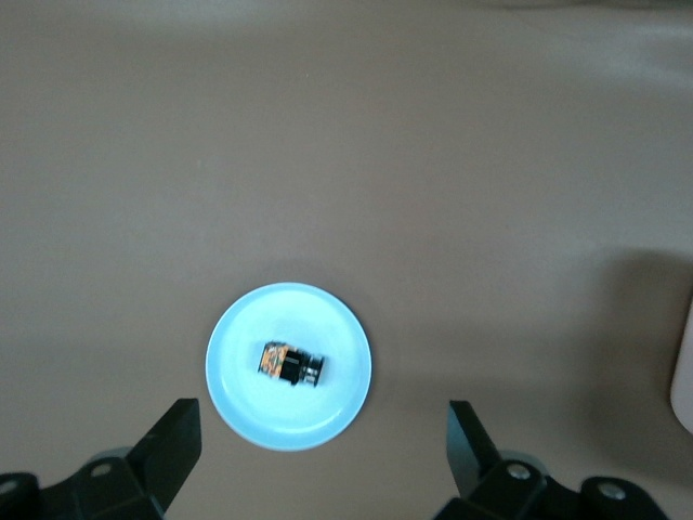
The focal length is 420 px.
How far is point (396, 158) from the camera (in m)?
0.49
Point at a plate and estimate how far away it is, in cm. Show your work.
Location: (275, 414)
Edges: (288, 283), (288, 450)
Span in pixels = 450 - 283 = 167 px
Physical span ≈ 18.8 cm
Distance from the camera = focal length * physical span / span in pixels = 420 * 18.8 / 167 = 47.3 cm
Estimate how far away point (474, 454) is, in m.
0.12
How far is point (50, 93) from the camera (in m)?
0.51
